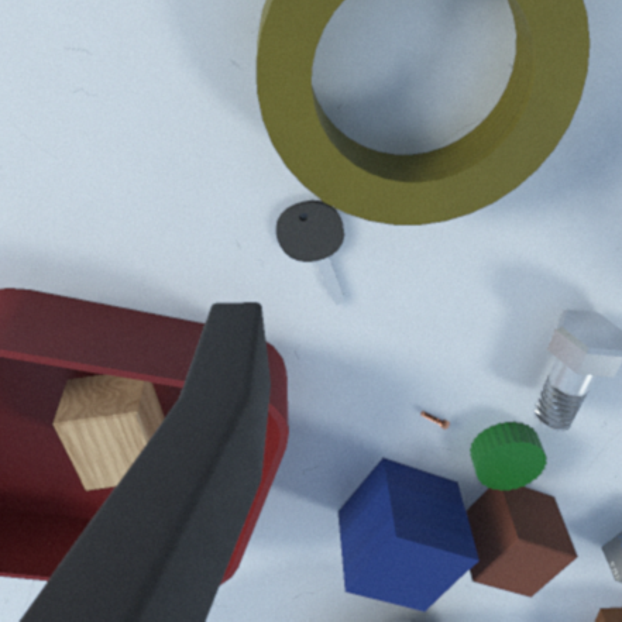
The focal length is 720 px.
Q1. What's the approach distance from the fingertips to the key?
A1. ~14.6 centimeters

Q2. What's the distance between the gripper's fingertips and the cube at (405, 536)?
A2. ~23.5 centimeters

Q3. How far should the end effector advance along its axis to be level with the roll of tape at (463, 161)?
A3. ~13.6 centimeters

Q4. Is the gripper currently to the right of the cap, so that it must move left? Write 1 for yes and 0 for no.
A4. 0

